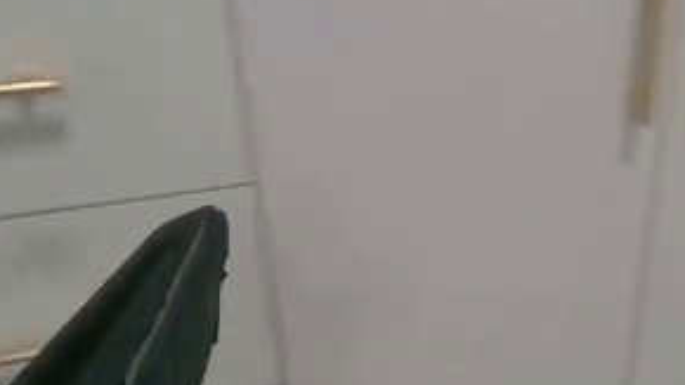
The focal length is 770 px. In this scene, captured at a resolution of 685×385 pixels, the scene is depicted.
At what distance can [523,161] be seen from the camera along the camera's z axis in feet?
2.68

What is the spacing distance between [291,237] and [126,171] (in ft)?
0.55

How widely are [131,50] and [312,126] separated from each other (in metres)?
0.17

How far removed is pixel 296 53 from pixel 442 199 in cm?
22.0

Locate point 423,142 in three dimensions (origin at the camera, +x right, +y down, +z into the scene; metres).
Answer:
(0.083, -0.050, 0.781)

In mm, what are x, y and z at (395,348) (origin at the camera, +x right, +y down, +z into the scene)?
(62, 181, 890)

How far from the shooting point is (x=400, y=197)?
801 mm

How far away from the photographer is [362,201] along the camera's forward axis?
794mm

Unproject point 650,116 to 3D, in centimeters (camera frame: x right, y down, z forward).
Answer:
(33.9, -8.5, 82.1)

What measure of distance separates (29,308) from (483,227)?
455 mm

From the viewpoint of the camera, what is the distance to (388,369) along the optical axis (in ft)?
2.95

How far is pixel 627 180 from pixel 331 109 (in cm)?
35.9

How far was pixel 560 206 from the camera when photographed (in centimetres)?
85.6

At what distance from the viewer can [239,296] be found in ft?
2.62

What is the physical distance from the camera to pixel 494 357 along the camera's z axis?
93.6 centimetres

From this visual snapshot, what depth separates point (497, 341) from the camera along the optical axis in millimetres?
924

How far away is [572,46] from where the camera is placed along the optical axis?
2.547ft

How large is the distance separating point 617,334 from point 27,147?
714mm
